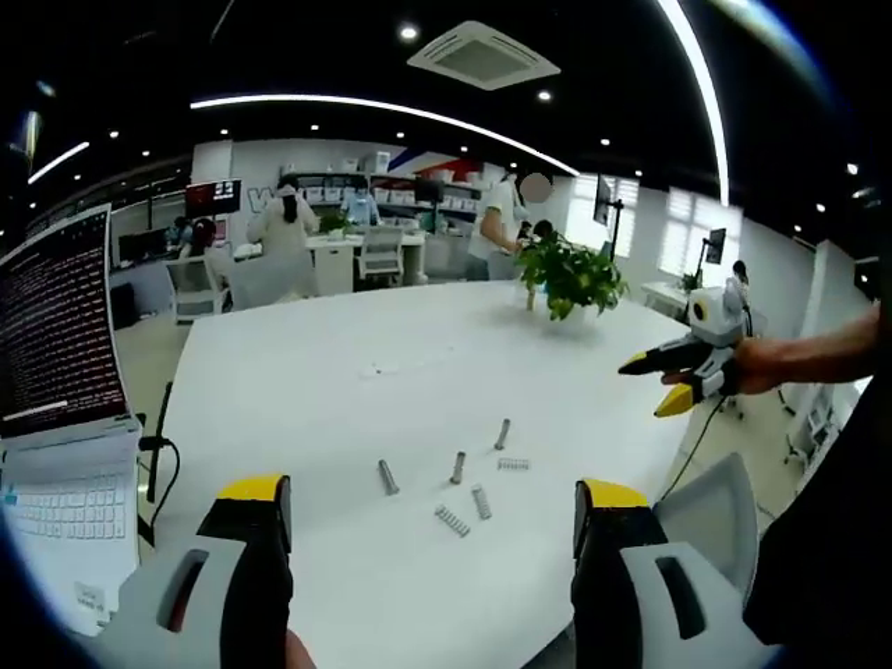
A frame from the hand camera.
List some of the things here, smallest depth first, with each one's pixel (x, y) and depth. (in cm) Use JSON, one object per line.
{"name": "metal spring", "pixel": [442, 513], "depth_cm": 34.3}
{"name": "metal spring", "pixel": [478, 494], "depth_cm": 37.5}
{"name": "metal spring", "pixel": [513, 464], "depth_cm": 42.6}
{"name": "white desk", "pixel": [434, 443], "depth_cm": 46.4}
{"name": "green potted plant", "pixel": [570, 275], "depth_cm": 83.2}
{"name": "gray chair", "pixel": [259, 282], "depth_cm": 109.1}
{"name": "white desk", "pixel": [665, 297], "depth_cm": 254.8}
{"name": "gray chair", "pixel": [381, 254], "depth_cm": 307.7}
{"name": "green potted plant", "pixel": [329, 222], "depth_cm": 330.3}
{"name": "black computer monitor", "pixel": [427, 190], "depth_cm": 394.5}

